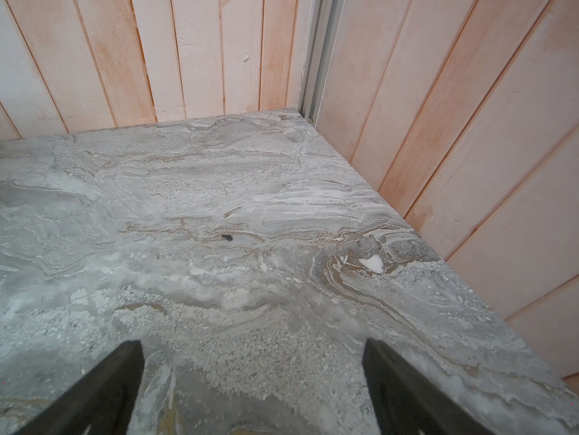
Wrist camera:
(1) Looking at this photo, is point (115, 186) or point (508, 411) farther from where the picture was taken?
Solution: Point (115, 186).
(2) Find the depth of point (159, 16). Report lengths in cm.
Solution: About 30.3 cm.
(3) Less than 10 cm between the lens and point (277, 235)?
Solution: No.
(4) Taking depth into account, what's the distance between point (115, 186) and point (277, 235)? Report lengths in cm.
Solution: About 19.9 cm.
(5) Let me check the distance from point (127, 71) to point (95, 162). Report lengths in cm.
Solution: About 13.6 cm.
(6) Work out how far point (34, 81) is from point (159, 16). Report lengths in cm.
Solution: About 18.7 cm.
